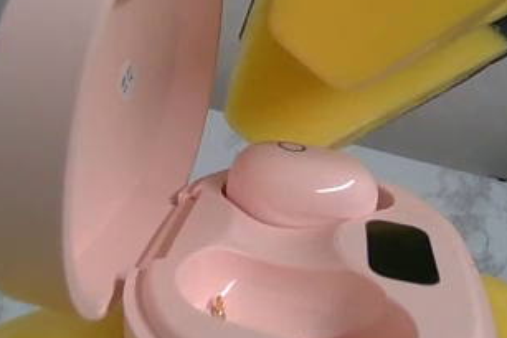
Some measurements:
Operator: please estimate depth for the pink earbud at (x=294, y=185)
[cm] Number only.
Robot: 8.3
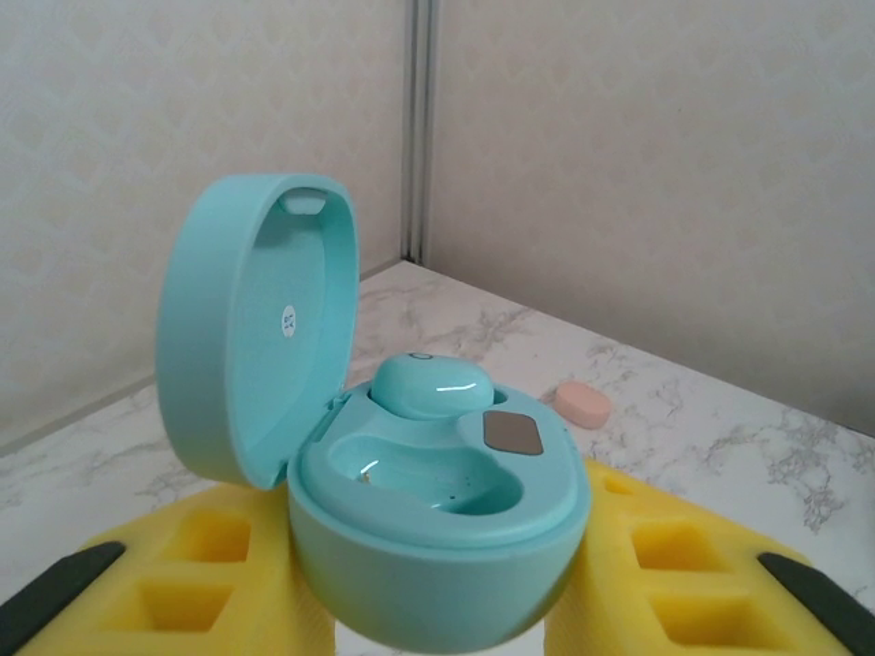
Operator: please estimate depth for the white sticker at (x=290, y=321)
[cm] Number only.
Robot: 8.9
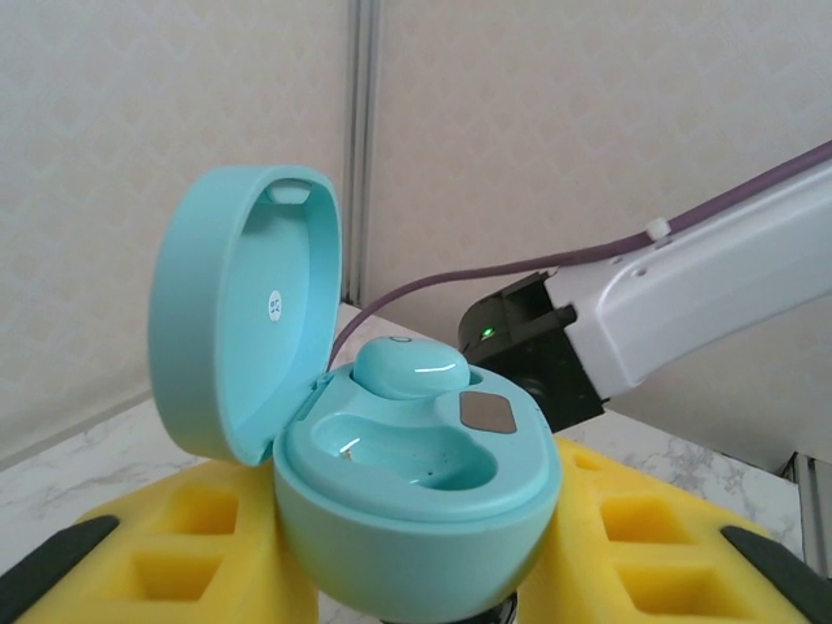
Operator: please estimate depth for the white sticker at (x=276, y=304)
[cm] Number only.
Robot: 9.0
